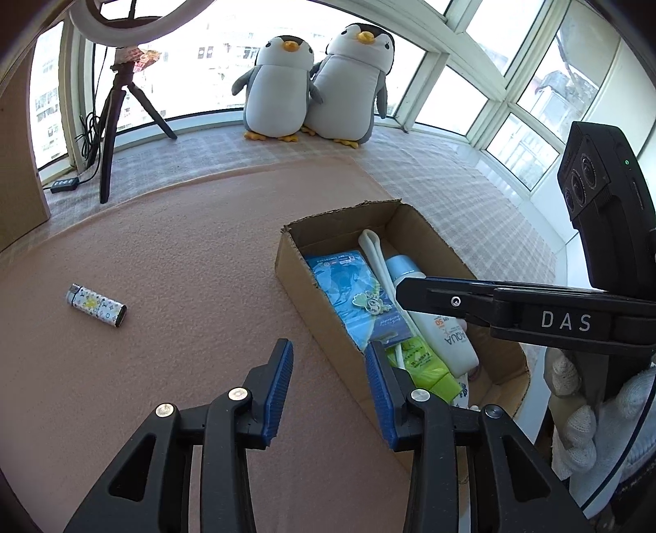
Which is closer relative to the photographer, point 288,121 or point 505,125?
point 288,121

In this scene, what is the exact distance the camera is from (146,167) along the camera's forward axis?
0.290 m

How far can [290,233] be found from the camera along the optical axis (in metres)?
0.215

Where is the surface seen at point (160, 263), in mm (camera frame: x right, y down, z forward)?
(-173, -17, 216)

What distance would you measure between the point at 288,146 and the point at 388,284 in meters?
0.336

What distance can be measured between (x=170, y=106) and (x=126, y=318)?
0.414 meters

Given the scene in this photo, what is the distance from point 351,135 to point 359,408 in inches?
19.69

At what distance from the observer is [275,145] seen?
0.411m

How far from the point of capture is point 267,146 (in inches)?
15.75

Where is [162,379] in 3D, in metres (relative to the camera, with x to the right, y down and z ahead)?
(-0.136, 0.081, 0.160)

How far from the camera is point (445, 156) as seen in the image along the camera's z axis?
0.723 meters

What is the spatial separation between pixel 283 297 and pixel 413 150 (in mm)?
615

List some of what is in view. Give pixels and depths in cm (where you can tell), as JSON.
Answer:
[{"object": "patterned lighter", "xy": [96, 304]}, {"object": "checked cloth", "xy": [451, 181], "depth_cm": 58.5}, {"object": "tripod", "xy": [116, 106]}]

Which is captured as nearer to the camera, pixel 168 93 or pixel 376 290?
pixel 376 290

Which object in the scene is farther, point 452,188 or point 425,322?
point 452,188

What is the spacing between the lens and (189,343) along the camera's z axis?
0.609 ft

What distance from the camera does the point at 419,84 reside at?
23.15 inches

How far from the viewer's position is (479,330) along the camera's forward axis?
253mm
